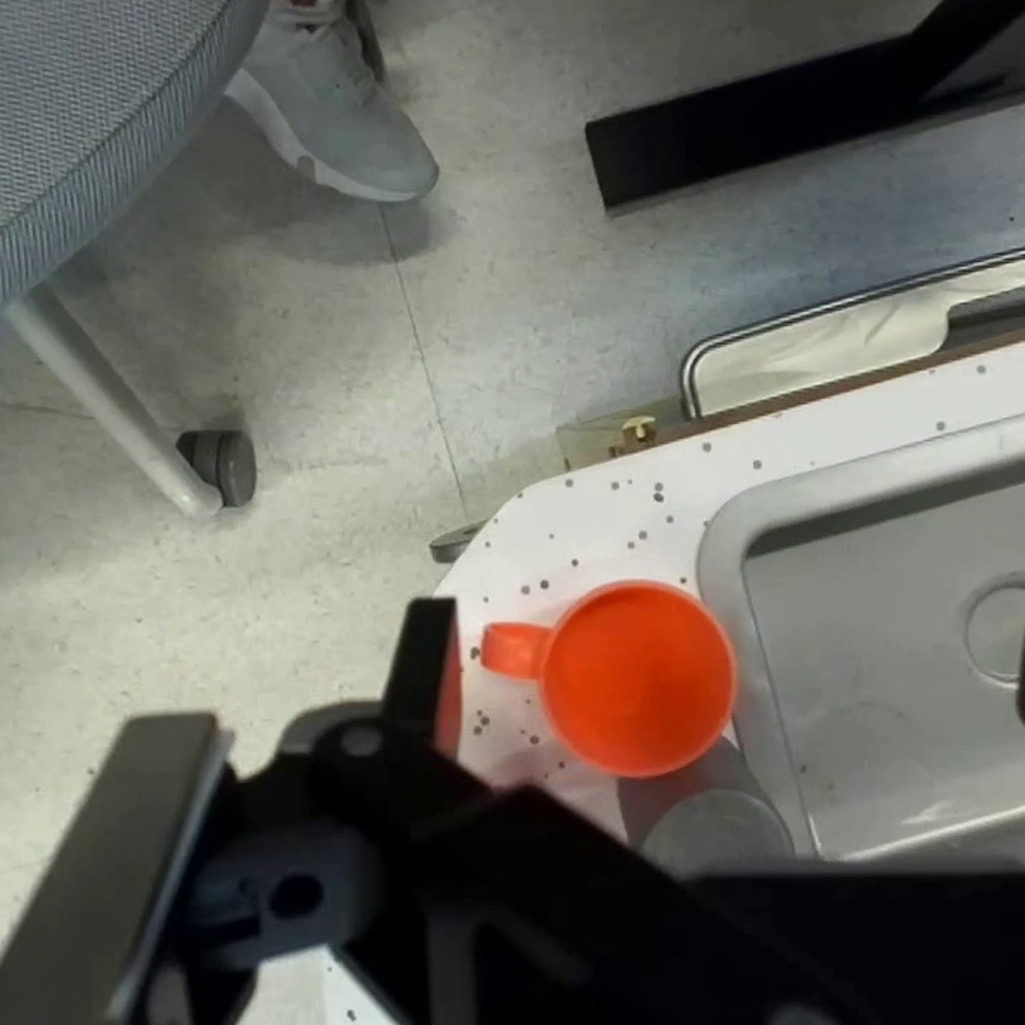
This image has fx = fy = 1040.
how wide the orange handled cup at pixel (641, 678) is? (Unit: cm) 5.8 centimetres
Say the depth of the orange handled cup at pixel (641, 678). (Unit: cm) 30.6 centimetres
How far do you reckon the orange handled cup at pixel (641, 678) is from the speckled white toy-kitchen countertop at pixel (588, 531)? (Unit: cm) 5.7 centimetres
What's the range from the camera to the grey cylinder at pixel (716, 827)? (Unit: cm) 27.6 centimetres
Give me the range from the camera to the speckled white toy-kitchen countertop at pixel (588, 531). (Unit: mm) 341 millimetres
